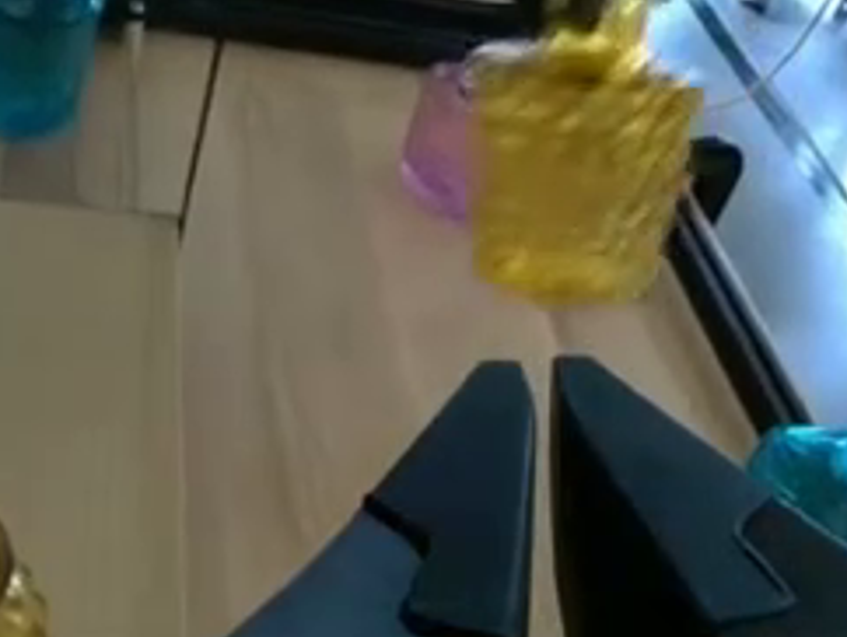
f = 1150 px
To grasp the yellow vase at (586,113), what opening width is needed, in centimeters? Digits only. 6.7
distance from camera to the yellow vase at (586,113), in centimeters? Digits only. 35.0
